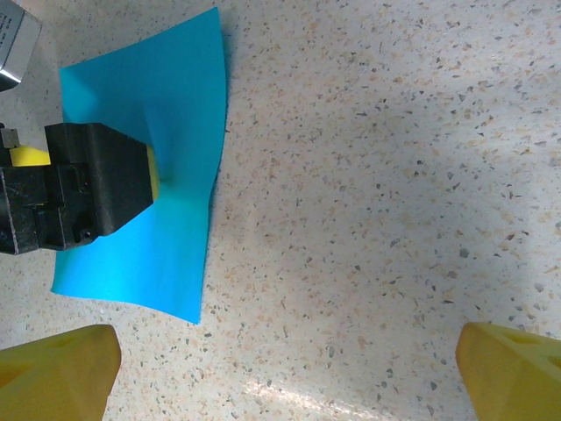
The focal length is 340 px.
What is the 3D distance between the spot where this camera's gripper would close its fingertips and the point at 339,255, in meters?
0.084

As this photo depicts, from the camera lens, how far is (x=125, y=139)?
0.626ft

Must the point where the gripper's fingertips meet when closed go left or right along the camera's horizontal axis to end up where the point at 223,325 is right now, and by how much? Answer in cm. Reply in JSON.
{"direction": "left", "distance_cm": 3.6}

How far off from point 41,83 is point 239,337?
1.109 ft

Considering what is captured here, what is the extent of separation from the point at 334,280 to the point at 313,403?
6.3 centimetres

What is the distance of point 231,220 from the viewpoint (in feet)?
0.680

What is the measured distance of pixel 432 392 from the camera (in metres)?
0.144

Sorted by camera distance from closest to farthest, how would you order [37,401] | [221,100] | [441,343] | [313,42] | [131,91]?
[37,401]
[441,343]
[313,42]
[221,100]
[131,91]

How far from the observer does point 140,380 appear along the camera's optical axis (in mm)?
234

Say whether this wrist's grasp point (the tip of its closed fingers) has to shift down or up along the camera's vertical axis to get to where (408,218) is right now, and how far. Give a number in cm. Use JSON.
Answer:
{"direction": "up", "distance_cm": 3.2}

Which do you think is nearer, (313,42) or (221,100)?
(313,42)

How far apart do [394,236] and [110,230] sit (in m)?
0.148

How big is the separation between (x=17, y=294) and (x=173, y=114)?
0.817 ft

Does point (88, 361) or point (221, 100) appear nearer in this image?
point (88, 361)

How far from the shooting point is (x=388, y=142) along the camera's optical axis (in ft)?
0.539

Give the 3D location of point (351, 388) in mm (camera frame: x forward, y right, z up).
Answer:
(162, 33, -83)

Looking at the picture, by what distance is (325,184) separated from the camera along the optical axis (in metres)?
0.179

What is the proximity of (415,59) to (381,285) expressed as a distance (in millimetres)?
108

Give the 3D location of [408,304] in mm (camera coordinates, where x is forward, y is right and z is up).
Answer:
(153, 57, -41)

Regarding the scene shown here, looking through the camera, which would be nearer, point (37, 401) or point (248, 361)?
point (37, 401)

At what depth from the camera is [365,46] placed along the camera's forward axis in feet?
0.574

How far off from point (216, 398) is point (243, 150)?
5.82 inches

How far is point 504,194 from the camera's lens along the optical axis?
138 millimetres

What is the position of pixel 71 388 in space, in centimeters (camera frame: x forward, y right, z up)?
(7.6, -4.7, -3.9)

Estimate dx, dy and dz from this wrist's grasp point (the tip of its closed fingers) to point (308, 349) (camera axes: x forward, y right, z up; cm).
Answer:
(8.1, 1.2, -3.4)

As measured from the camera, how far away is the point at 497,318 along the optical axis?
0.135m

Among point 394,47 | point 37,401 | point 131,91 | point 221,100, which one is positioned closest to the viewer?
point 37,401
